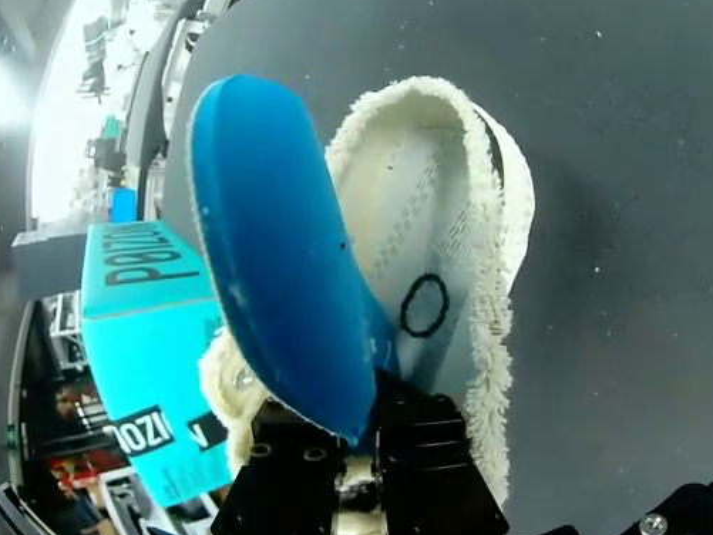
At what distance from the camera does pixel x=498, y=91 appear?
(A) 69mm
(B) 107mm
B
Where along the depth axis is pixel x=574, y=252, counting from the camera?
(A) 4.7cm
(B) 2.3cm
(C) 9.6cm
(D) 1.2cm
C
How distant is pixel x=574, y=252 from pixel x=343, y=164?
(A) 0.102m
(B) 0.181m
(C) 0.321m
A
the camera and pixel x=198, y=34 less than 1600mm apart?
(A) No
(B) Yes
B
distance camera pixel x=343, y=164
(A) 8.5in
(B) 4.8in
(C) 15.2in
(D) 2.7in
B
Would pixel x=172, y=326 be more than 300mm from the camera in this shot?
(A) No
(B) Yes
A
